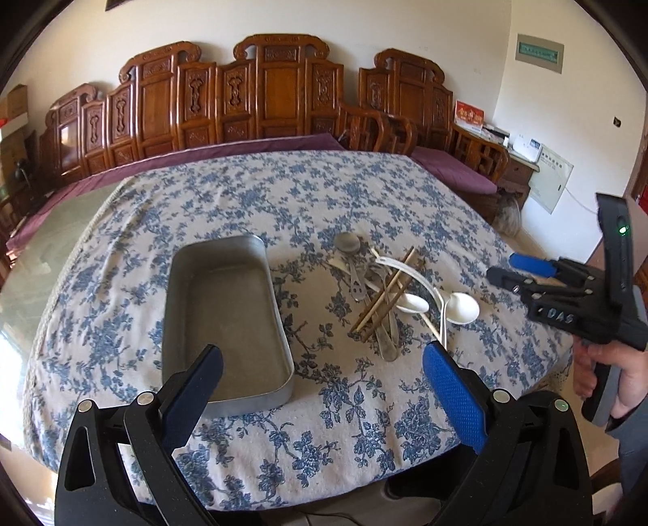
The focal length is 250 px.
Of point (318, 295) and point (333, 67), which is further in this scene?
point (333, 67)

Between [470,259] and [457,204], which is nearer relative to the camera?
[470,259]

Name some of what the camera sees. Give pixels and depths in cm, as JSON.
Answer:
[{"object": "tabletop", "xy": [356, 189], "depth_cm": 55.3}, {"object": "rectangular metal tray", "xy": [224, 319], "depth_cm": 28.4}]

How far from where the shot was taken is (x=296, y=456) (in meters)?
0.186

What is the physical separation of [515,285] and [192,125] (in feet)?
4.851

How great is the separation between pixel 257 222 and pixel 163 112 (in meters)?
1.214

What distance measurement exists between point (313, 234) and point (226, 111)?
3.764ft

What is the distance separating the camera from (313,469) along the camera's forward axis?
17.7 cm

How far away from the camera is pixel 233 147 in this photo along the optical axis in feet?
3.474

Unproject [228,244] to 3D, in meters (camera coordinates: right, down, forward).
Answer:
(-0.127, -0.041, 0.314)

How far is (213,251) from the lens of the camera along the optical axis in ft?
1.024

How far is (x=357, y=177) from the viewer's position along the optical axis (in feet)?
1.981

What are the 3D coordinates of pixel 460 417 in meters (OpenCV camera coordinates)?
(0.052, 0.054, 0.073)

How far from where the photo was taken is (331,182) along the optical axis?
1.860 ft

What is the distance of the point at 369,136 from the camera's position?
923 mm

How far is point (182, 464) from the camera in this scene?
15.7 cm

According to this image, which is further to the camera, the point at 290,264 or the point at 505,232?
the point at 505,232

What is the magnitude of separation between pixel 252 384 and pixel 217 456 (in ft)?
0.288
